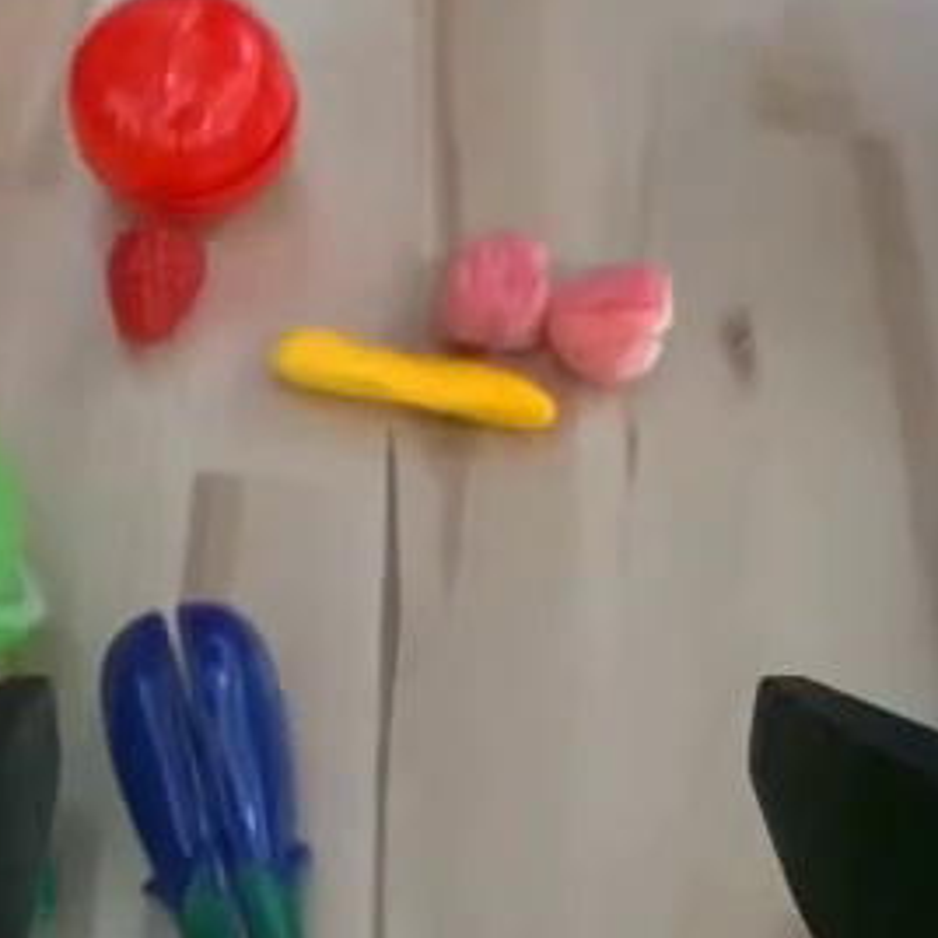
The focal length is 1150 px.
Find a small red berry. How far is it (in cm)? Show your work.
Pixel: (152, 278)
Opposite edges: (155, 218), (155, 344)
Apparent size = 344 - 218 = 126 px
Physical size ~ 2.9 cm
Distance from the camera = focal length * physical size / apparent size = 1150 * 2.9 / 126 = 26.5 cm
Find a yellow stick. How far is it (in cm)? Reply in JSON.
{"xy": [411, 376], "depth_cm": 25.6}
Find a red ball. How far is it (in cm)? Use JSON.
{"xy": [180, 92], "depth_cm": 25.8}
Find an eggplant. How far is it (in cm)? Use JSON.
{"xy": [204, 803], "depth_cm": 19.8}
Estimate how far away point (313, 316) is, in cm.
27.5
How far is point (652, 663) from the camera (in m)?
0.24
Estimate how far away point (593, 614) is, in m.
0.24
